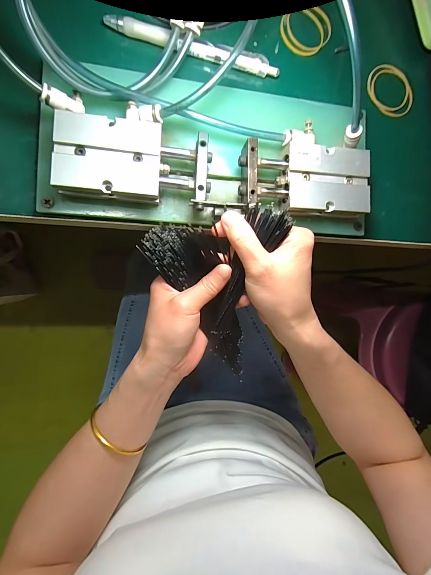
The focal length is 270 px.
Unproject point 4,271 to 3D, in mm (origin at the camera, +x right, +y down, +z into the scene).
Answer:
(-563, -43, 715)

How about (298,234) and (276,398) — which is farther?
(276,398)

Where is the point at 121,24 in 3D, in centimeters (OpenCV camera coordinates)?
(-7.5, -21.1, 21.5)

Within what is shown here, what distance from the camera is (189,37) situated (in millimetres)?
203

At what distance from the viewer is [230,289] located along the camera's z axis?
0.223 meters

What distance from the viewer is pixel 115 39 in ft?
0.743

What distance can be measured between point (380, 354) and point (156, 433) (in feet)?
1.734

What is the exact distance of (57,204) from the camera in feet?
0.674

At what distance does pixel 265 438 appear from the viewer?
34.3 cm

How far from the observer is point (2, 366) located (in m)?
1.234

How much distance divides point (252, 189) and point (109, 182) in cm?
10.8

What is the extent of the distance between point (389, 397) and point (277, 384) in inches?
7.08

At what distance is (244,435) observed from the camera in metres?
0.334

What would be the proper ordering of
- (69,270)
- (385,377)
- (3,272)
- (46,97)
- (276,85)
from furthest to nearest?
(69,270) > (3,272) > (385,377) > (276,85) > (46,97)

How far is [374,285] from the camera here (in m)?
0.817

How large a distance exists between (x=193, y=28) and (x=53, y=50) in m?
0.102

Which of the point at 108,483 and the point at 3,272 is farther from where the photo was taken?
the point at 3,272

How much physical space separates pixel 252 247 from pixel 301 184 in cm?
7.4

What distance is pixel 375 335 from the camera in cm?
63.1

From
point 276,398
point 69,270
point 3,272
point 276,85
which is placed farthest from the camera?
point 69,270

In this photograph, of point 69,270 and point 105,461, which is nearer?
point 105,461

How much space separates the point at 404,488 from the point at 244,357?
22.8 centimetres

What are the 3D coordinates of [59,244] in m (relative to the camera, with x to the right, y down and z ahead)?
(-0.495, -0.136, 0.852)
